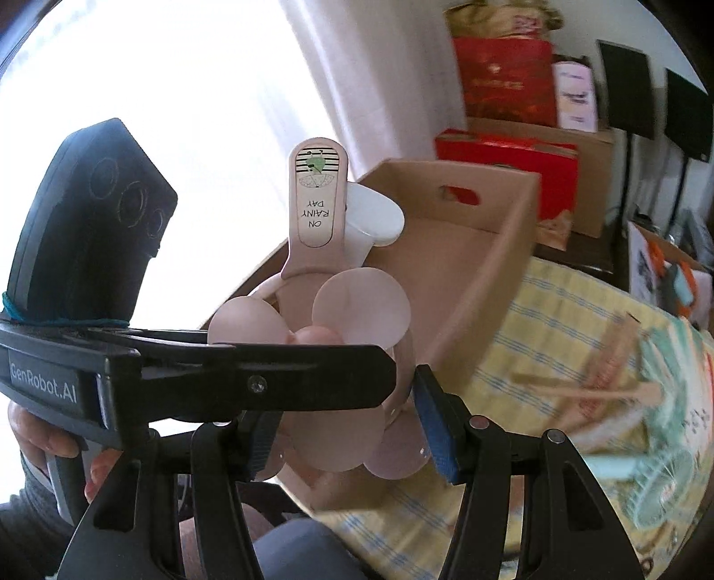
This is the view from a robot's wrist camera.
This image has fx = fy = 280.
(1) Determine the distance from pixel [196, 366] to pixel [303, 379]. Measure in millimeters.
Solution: roughly 25mm
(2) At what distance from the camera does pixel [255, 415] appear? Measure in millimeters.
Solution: roughly 77mm
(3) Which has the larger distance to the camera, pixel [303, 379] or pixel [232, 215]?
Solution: pixel [232, 215]
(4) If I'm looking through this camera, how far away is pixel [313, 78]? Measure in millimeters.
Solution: roughly 321mm
